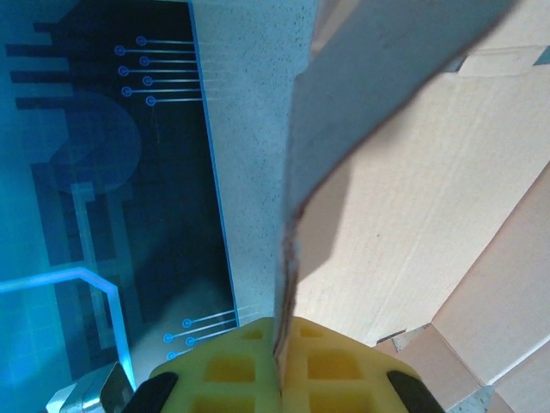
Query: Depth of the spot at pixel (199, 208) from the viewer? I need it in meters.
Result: 0.664
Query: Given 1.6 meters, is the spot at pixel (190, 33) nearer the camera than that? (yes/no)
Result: yes
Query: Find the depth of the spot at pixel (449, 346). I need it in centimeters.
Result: 13.7
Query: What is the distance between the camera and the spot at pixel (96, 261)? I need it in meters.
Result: 0.592
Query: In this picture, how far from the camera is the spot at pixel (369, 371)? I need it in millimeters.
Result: 63
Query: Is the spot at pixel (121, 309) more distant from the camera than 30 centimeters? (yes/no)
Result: yes
